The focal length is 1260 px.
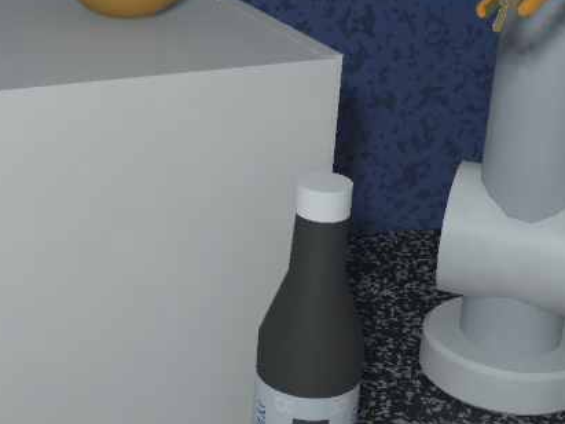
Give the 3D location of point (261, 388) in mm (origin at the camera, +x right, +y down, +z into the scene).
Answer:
(-12, 99, 710)

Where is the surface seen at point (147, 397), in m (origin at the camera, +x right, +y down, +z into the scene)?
(-0.078, 0.106, 0.726)

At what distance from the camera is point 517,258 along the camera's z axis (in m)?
0.88

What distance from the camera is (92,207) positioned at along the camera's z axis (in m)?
0.66

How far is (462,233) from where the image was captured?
88.9 centimetres

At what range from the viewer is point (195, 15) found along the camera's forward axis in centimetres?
76.4

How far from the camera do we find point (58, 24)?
2.386 ft

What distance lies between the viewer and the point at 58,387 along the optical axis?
0.69m

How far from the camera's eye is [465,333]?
3.090ft

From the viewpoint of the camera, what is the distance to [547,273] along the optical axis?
2.876 feet

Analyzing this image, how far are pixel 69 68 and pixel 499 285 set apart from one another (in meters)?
0.38

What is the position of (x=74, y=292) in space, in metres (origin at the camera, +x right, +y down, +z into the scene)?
(-0.112, 0.043, 0.675)

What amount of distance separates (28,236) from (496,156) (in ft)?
1.20

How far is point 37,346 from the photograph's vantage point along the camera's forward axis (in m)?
0.68
